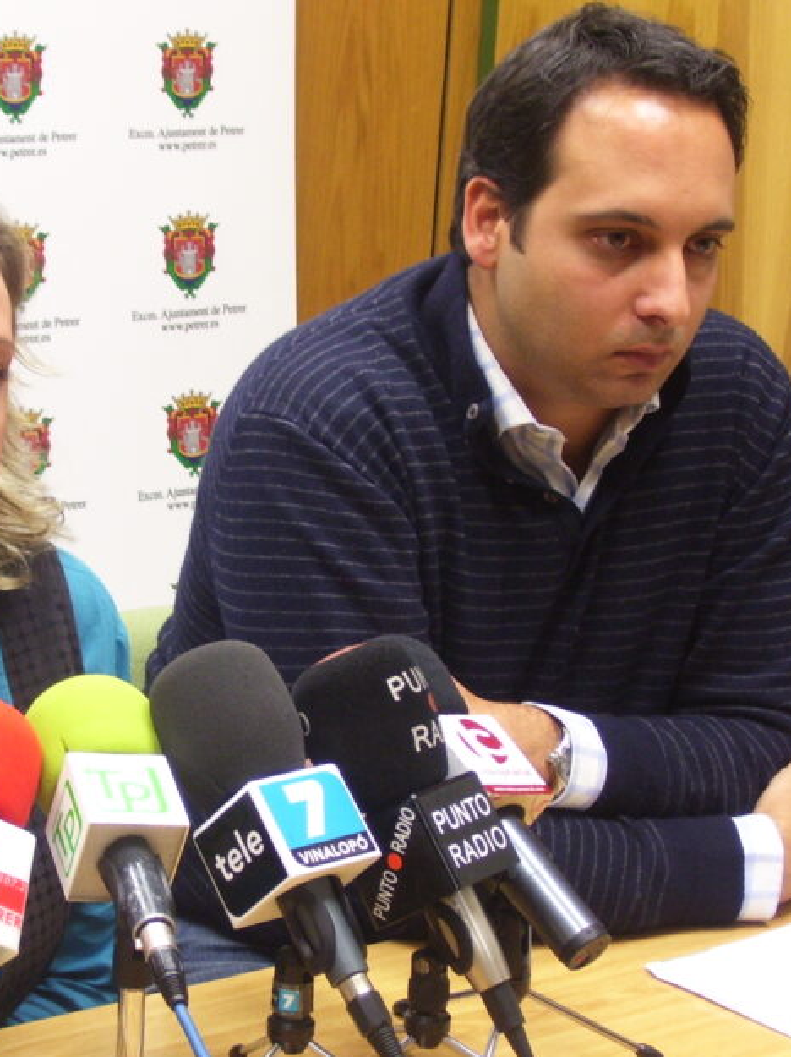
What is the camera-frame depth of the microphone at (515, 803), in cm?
185.0
